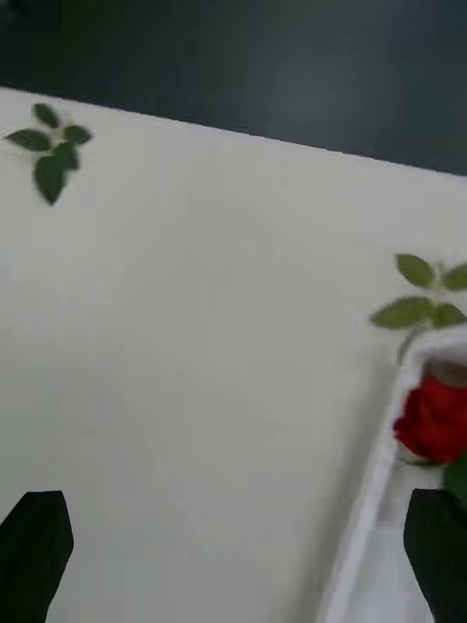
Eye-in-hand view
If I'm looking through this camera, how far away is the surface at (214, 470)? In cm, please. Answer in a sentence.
Along the camera's viewing axis, the surface at (214, 470) is 40.0 cm out.
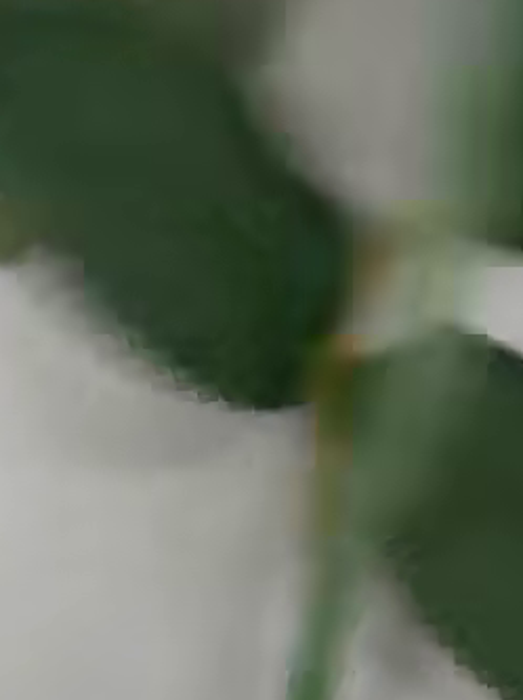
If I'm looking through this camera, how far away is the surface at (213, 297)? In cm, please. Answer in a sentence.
Along the camera's viewing axis, the surface at (213, 297) is 9.3 cm out.
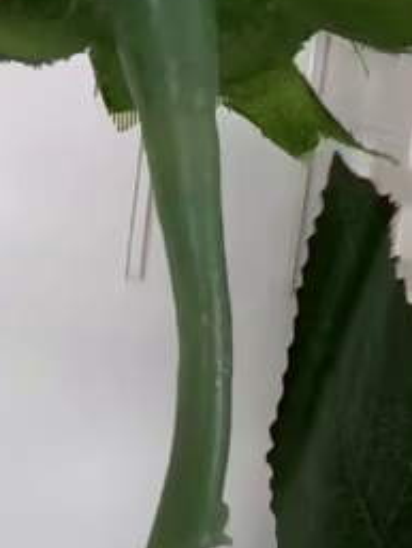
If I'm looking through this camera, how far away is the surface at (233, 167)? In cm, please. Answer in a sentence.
Along the camera's viewing axis, the surface at (233, 167) is 23.3 cm out.
